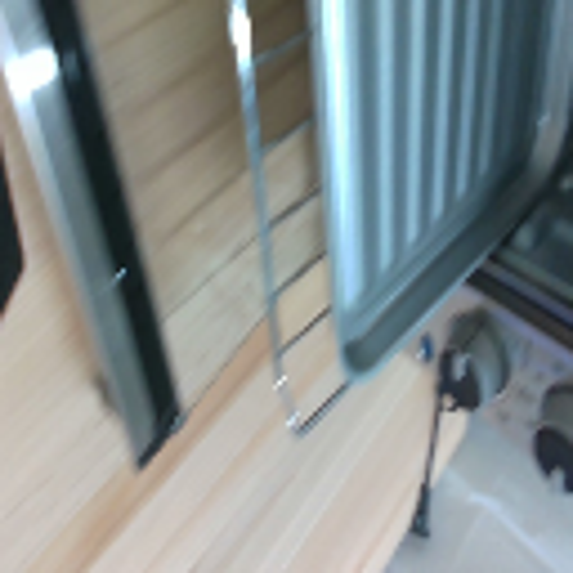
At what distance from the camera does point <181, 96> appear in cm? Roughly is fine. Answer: Roughly 28 centimetres.
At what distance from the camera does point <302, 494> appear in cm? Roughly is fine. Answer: Roughly 48 centimetres.
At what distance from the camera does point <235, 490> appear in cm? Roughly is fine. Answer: Roughly 40 centimetres.
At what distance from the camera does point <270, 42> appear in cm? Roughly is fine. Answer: Roughly 31 centimetres.
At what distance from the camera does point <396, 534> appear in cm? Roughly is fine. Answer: Roughly 67 centimetres.
